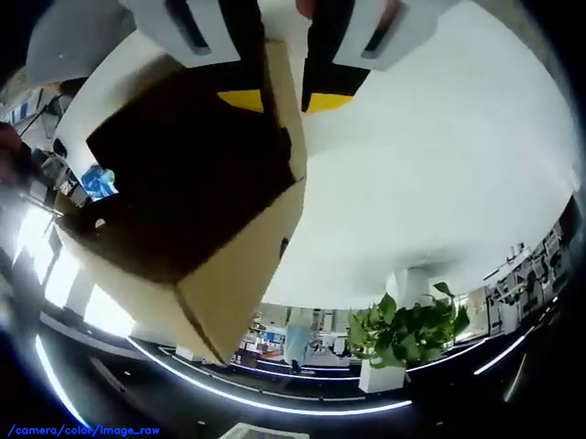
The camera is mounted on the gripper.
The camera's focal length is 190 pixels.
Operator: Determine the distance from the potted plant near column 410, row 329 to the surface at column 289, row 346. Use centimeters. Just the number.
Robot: 239.1
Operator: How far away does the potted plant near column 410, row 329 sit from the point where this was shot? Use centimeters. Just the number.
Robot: 29.9
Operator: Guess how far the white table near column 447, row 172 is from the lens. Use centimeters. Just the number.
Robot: 21.3
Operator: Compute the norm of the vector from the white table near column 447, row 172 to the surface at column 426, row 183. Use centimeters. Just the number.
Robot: 4.3
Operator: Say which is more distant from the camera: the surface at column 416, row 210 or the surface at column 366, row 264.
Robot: surface at column 366, row 264
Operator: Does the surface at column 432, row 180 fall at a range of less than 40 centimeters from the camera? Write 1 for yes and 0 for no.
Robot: 1
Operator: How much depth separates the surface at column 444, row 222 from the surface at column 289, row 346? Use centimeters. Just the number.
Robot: 173.4
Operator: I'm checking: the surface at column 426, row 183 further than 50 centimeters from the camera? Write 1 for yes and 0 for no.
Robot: 0
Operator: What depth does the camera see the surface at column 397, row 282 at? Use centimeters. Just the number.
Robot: 44.1
